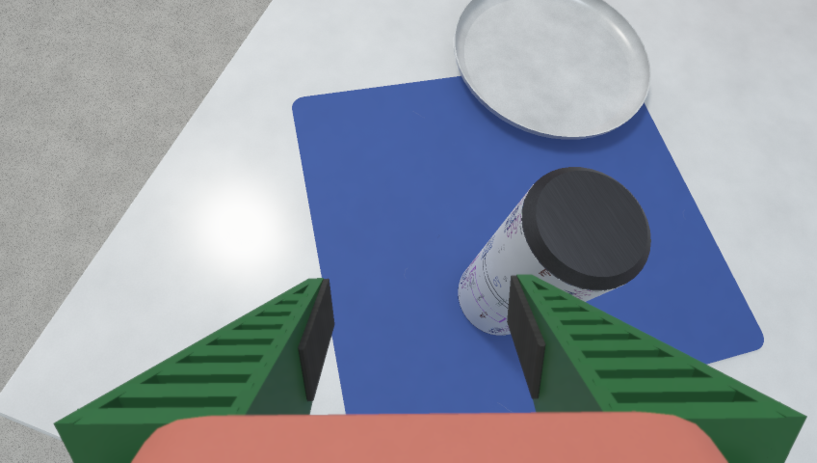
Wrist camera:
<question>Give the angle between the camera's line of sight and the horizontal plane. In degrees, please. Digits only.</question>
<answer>68</answer>
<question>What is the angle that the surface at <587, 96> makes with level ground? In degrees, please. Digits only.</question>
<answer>0</answer>
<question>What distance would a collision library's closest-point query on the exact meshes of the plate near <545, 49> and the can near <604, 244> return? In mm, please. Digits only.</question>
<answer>104</answer>
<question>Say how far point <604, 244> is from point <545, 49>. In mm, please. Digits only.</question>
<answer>269</answer>
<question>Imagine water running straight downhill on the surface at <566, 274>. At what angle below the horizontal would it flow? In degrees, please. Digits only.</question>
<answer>45</answer>
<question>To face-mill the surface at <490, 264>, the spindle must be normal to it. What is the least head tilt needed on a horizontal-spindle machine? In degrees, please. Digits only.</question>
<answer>0</answer>
